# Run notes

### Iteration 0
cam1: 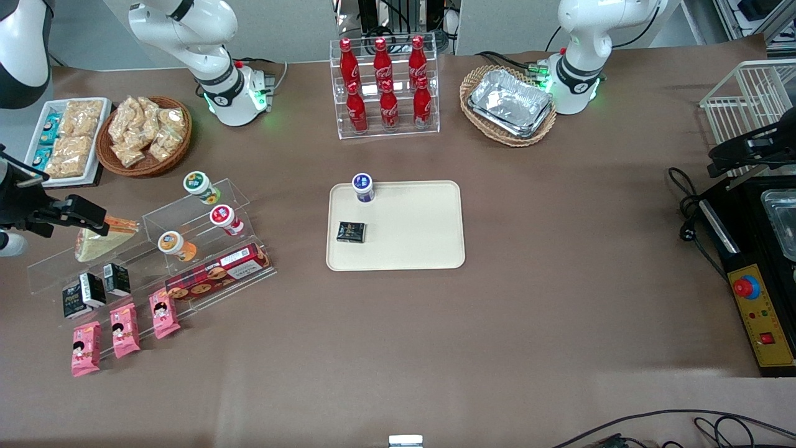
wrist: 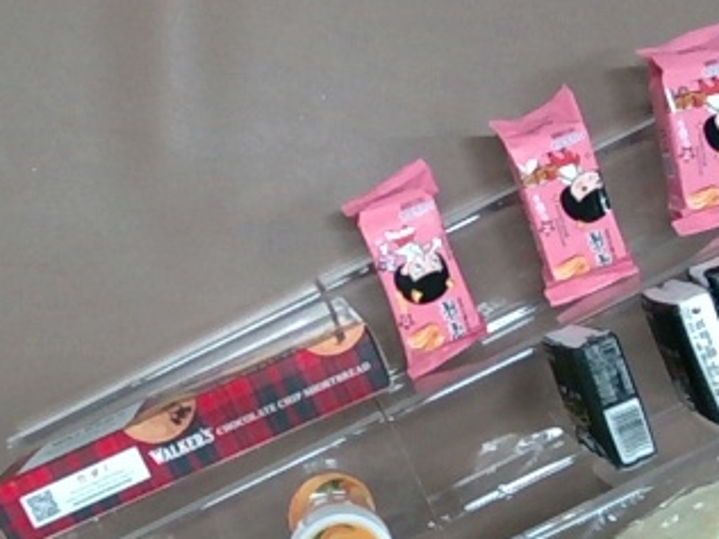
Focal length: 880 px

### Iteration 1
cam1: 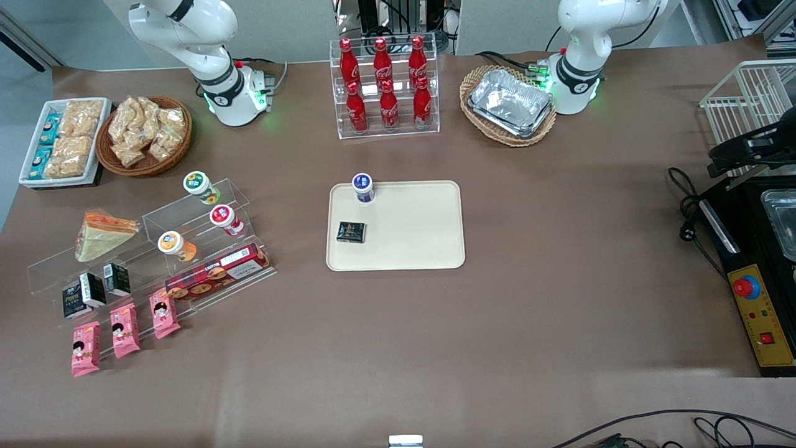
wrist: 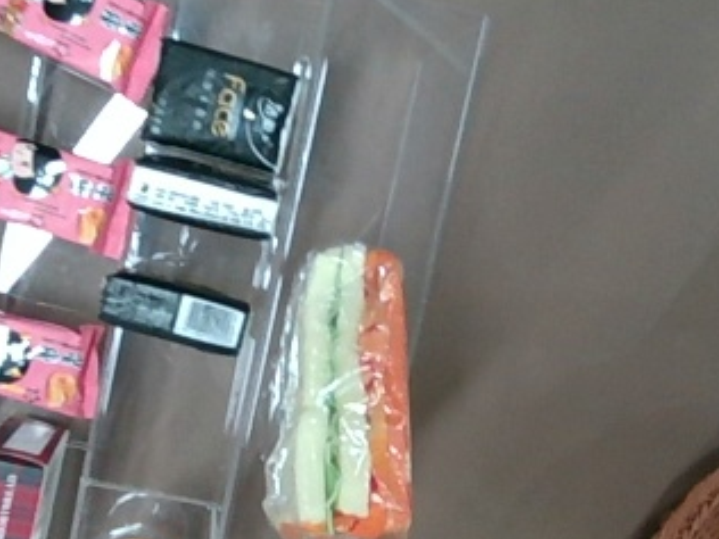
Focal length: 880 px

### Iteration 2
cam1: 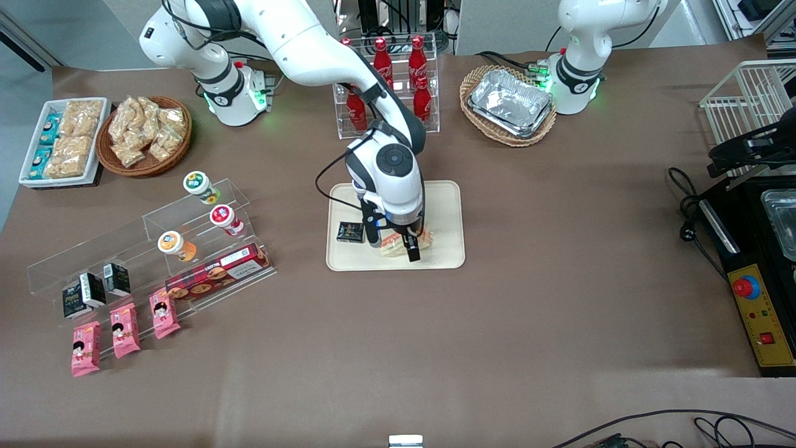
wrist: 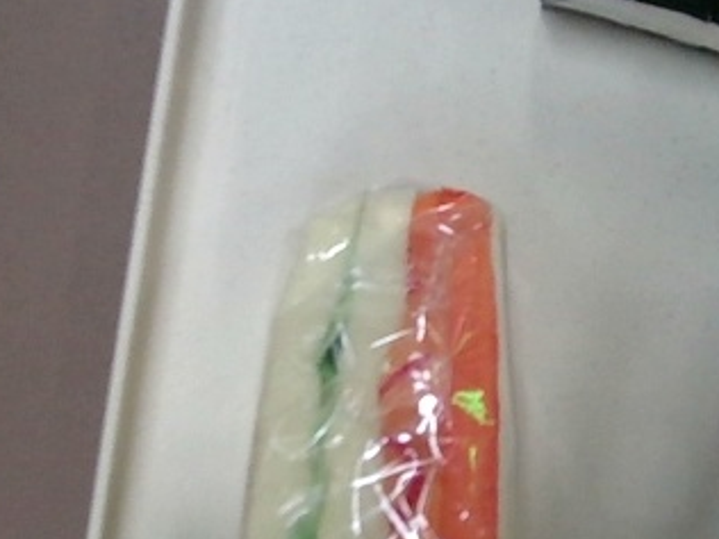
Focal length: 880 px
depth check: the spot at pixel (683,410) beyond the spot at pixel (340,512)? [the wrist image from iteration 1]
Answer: Yes.
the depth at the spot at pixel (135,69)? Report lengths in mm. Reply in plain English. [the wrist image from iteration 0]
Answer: It's about 583mm away.
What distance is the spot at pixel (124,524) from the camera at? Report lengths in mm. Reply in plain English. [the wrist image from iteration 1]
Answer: Around 568mm.
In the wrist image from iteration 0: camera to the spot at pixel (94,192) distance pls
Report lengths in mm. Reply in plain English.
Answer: Looks like 582mm.
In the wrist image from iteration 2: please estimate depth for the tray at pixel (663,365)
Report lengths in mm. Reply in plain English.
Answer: Depth: 206mm.
